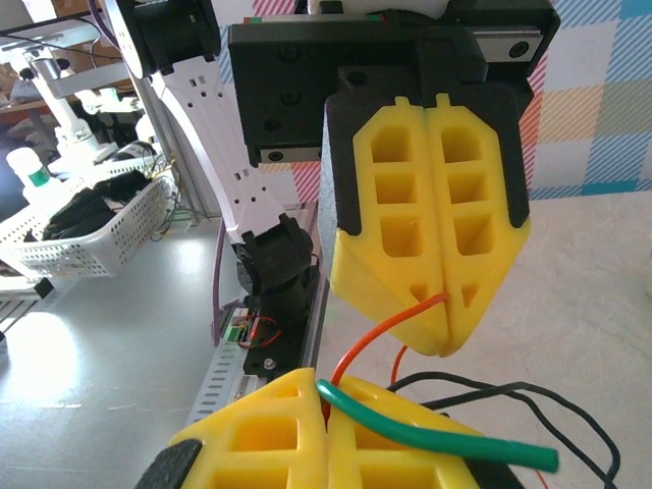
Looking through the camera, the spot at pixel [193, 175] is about 30 inches away.
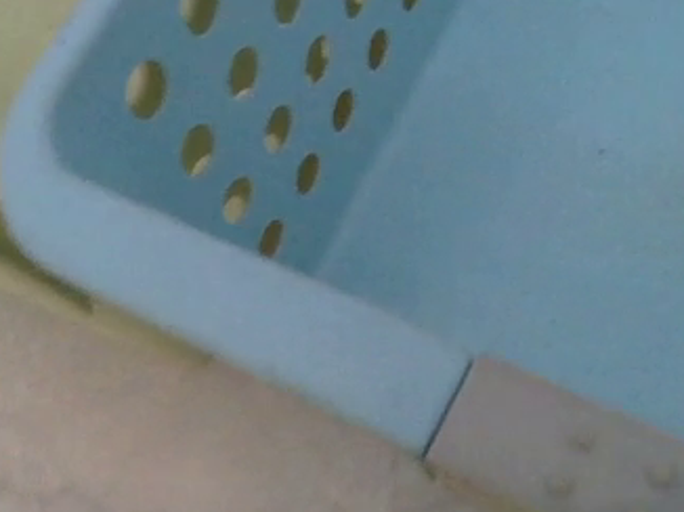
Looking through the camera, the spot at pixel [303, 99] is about 6 inches away.
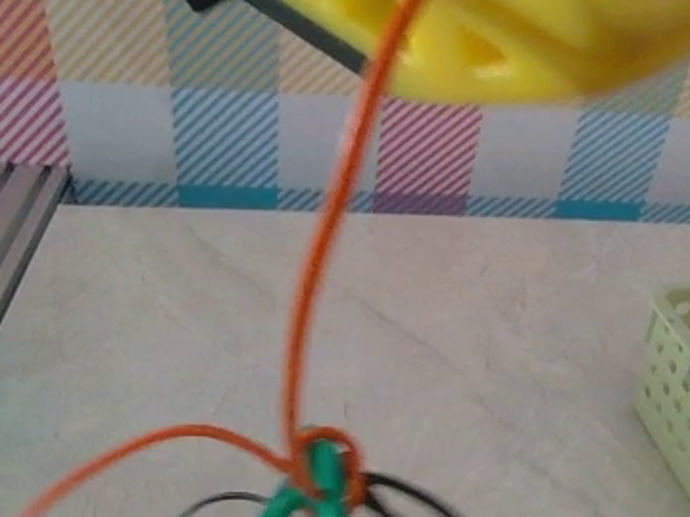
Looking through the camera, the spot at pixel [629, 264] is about 23 inches away.
